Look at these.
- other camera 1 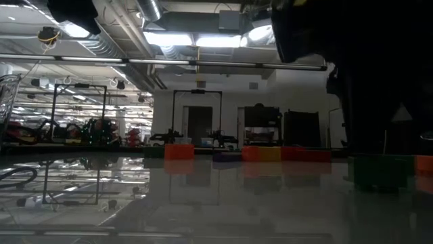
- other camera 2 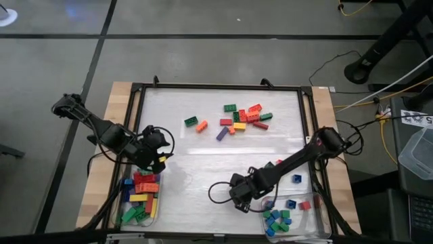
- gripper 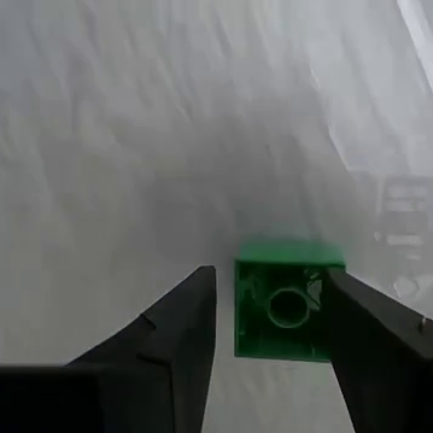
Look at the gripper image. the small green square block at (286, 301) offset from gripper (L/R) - Right 0.5 centimeters.
